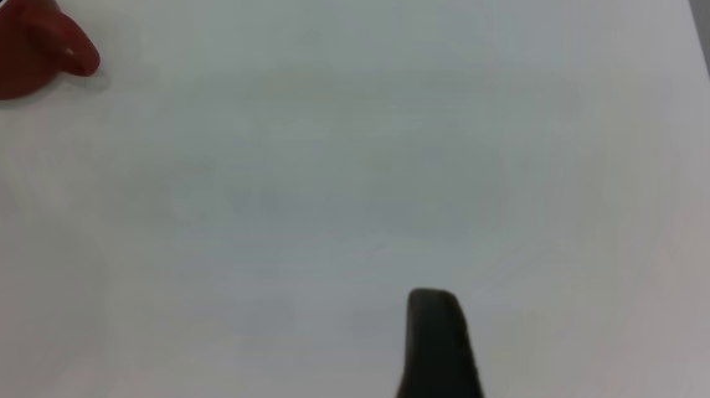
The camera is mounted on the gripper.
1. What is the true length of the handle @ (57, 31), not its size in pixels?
About 61 millimeters, I think.
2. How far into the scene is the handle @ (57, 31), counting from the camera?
521 millimeters, roughly.
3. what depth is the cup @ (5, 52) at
Looks like 524 millimeters.
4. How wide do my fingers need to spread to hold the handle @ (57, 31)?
Probably around 27 millimeters.
